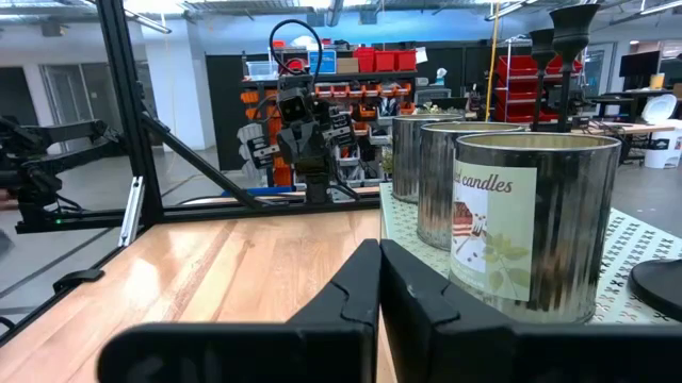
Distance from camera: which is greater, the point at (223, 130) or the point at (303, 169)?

The point at (223, 130)

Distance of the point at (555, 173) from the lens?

Around 0.15 m

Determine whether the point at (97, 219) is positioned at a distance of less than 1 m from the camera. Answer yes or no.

Yes

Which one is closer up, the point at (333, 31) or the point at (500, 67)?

The point at (500, 67)

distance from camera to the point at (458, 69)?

Around 4.10 m

